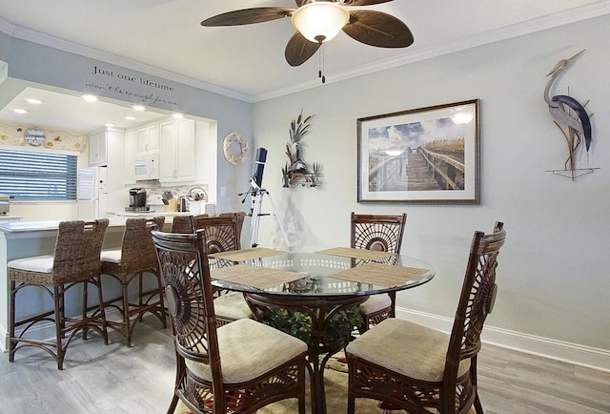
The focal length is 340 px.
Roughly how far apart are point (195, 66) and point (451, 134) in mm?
2449

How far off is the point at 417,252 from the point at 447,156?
2.85 ft

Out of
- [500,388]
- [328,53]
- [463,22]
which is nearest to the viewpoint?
[500,388]

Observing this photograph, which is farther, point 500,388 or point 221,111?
point 221,111

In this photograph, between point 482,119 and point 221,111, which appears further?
point 221,111

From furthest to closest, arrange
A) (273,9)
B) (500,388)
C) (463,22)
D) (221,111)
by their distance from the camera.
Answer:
(221,111), (463,22), (500,388), (273,9)

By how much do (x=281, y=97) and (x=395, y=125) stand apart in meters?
1.53

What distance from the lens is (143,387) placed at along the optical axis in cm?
203

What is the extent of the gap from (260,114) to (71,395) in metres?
3.34

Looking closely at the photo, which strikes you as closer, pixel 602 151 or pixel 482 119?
pixel 602 151

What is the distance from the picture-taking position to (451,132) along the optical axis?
2.84m

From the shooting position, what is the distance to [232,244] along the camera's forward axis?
2.63m

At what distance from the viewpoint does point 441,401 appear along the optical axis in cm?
128

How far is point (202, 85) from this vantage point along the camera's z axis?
3801 millimetres

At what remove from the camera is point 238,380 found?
1259mm

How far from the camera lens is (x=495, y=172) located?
2.66 meters

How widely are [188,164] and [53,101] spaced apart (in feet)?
5.77

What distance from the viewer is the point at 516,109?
8.39 feet

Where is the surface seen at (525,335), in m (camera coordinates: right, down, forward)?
(1.65, 0.96, 2.54)

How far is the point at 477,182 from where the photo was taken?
2.71 meters

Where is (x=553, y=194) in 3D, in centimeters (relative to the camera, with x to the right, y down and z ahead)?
(177, -9, 243)

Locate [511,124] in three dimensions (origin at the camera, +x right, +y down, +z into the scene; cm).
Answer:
(156, -62, 258)

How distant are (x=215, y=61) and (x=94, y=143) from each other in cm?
410
